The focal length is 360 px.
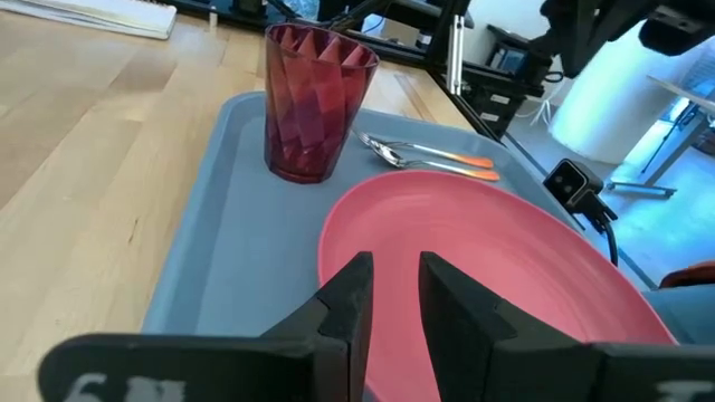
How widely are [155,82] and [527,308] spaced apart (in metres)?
0.44

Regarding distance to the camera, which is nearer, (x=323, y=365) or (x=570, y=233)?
(x=323, y=365)

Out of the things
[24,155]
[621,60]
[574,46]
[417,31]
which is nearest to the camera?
[24,155]

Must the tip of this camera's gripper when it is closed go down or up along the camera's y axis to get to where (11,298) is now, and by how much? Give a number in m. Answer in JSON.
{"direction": "down", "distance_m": 0.030}

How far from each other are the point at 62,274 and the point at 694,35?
19.09 inches

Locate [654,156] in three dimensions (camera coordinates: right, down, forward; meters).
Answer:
(2.577, -0.420, 3.143)

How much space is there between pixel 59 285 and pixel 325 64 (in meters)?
0.21

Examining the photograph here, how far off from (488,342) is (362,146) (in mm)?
375

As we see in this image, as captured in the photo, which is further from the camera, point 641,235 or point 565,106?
point 565,106

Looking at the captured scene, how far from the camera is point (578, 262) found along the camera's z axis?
310mm

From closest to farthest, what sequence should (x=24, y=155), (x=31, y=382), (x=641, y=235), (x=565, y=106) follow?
(x=31, y=382), (x=24, y=155), (x=641, y=235), (x=565, y=106)

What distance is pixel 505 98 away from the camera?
0.84 meters

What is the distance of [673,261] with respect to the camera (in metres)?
2.15

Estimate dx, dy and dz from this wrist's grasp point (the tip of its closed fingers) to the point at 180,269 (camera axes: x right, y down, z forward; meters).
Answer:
(-0.111, 0.017, 0.092)

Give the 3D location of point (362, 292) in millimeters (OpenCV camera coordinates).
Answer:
(0, 19, 78)

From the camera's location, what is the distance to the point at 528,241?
33.4 centimetres

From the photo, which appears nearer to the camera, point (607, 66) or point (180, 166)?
point (180, 166)

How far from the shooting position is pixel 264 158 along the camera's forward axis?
342 millimetres

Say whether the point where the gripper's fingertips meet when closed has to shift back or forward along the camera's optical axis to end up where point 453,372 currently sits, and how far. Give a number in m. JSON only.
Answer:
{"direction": "back", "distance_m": 0.034}

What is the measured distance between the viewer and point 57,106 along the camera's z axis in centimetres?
32.2

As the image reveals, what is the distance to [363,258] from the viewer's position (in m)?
0.10

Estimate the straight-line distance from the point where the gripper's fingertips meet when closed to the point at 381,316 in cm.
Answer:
13.9

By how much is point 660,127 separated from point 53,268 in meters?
4.10

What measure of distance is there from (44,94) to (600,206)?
56.2cm

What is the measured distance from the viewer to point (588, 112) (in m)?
3.08

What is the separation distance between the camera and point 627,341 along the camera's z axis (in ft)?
0.86

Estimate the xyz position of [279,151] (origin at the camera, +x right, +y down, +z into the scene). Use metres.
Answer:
(-0.070, -0.046, 0.313)
